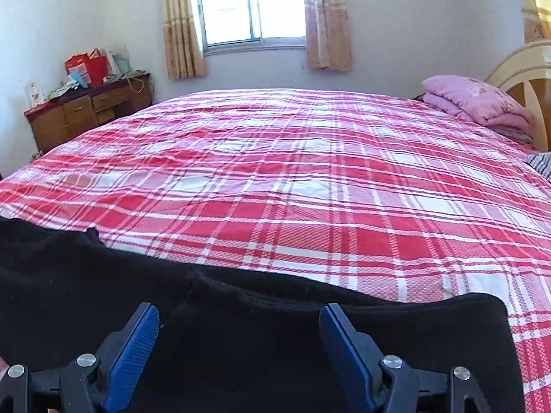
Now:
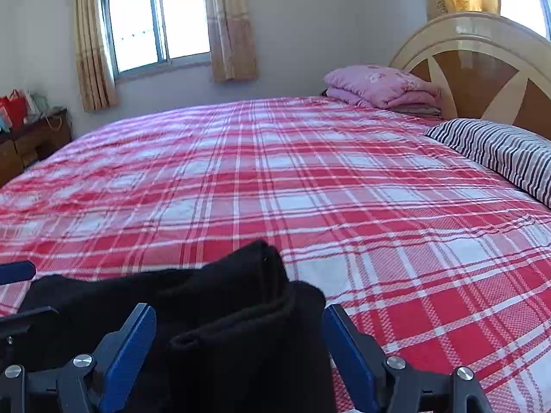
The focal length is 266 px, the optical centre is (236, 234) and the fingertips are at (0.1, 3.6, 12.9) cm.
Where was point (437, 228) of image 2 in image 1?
out of view
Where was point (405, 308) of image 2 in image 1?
out of view
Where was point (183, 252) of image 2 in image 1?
[332, 237]
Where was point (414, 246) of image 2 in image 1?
[550, 277]
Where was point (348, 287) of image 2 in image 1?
[512, 311]
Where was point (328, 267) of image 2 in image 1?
[493, 285]
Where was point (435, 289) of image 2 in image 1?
out of view
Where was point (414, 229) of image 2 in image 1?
[546, 260]
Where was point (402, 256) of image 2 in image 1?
[544, 286]
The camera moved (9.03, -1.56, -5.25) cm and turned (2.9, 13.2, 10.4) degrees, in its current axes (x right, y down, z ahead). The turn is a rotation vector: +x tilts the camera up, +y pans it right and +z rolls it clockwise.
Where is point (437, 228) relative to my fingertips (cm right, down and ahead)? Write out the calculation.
In image 1: out of view, so can't triangulate
Depth by eye ≈ 24.0 cm
Right of the camera ≈ 22.9 cm
Down from the camera ≈ -0.7 cm
Offset = (right, down, depth) − fingertips = (22.9, -0.7, 24.0) − (0.1, 3.6, 12.9) = (22.8, -4.3, 11.1) cm
Between the fingers? no
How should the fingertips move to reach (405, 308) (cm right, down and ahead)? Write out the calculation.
In image 1: out of view, so can't triangulate
Depth by eye ≈ 16.6 cm
Right of the camera ≈ 12.7 cm
Down from the camera ≈ 5.6 cm
Offset = (right, down, depth) − fingertips = (12.7, 5.6, 16.6) − (0.1, 3.6, 12.9) = (12.6, 2.0, 3.7) cm
Between the fingers? no
